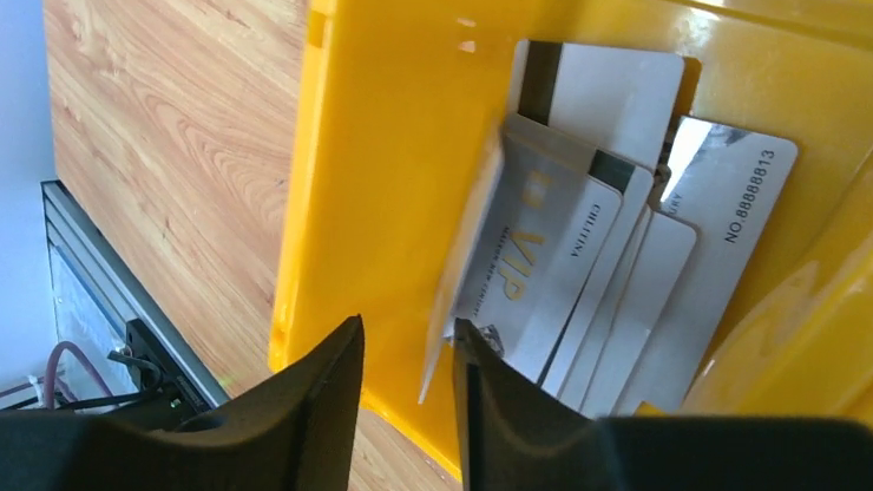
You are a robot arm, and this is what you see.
Q1. How far is the yellow tray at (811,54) from where the fingertips are?
A1. 12.1 cm

